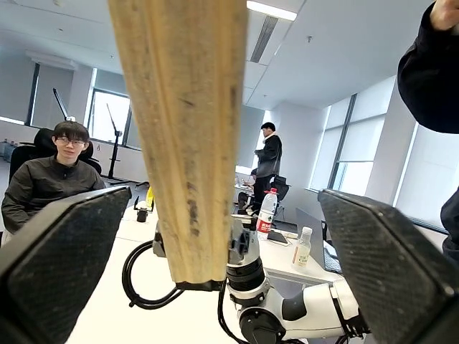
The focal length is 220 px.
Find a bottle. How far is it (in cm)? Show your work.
Pixel: (270, 202)
Edge pixels: (261, 231), (273, 188)
Size in pixels = √((273 − 261)² + (231 − 188)²) = 45 px
Actual size ≈ 24.7 cm
Distance from the camera = focal length × actual size ÷ size in pixels = 220 × 24.7 ÷ 45 = 120.8 cm
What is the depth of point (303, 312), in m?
0.333
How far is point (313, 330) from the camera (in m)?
0.326
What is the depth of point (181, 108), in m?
0.093
